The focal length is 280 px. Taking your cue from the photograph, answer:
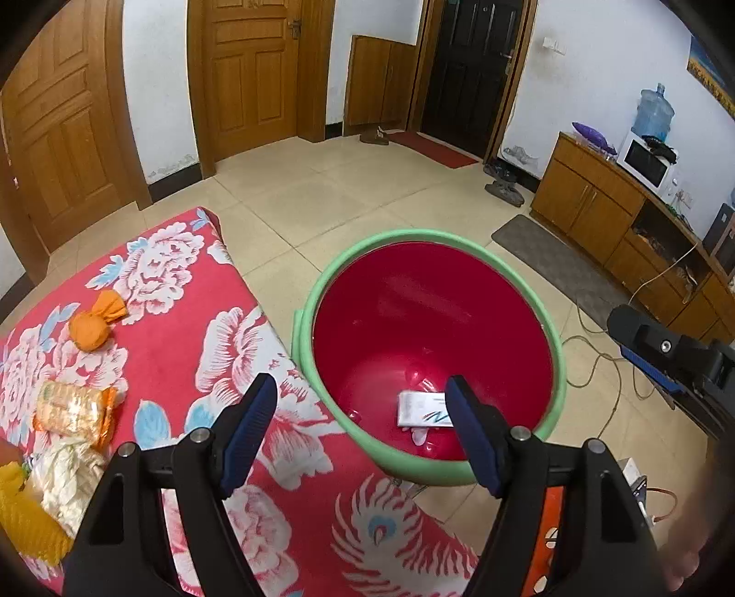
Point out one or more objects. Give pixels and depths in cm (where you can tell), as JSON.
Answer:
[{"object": "orange wrapped ball", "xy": [94, 322]}, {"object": "orange snack packet", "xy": [73, 406]}, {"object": "white medicine box", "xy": [421, 409], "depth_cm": 39.2}, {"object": "red flowered tablecloth", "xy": [183, 322], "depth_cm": 18.8}]

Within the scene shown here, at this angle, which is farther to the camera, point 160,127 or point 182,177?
point 182,177

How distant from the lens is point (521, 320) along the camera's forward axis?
273 mm

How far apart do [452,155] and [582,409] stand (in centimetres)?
204.3

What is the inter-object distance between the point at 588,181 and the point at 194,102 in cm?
218.7

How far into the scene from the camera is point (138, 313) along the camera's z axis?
0.186 meters

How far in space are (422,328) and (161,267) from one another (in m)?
0.327

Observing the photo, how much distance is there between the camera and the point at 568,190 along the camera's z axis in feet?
3.833

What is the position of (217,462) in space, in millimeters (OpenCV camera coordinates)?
(-41, 45, 62)

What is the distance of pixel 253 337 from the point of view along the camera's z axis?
18.8 cm

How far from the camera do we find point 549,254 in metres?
1.245

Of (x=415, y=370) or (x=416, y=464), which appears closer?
(x=416, y=464)

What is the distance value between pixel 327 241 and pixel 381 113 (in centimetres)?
170.9

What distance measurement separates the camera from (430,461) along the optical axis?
0.488 ft

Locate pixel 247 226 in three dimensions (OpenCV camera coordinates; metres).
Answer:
(-0.520, -0.348, 1.159)

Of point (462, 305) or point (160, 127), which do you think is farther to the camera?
point (160, 127)

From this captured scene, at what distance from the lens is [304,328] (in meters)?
0.219

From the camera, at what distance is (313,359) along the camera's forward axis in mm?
202
